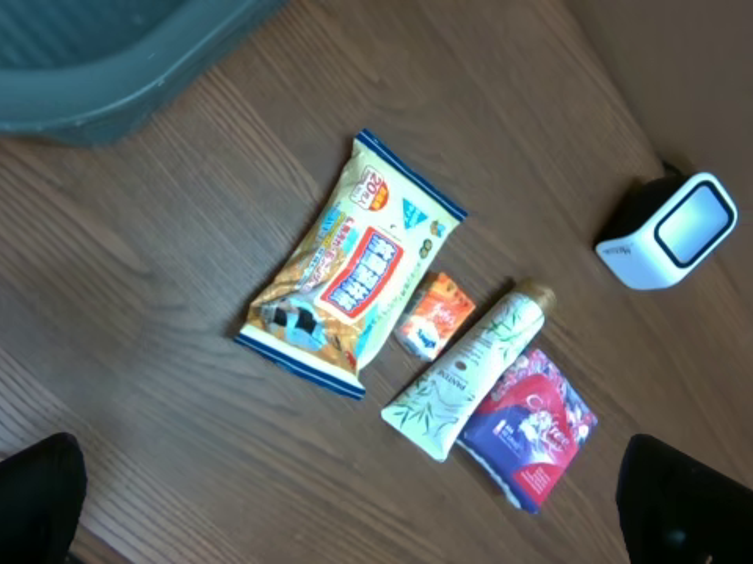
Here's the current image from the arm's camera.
Where's the snack bag near (x=325, y=312) relative to the claw, left or right? left
The orange packet is on the left or the right of the end effector? right
depth of the snack bag near (x=325, y=312) 46.7 centimeters
how far do I still have to push forward to be even with the orange packet 36.2 centimeters
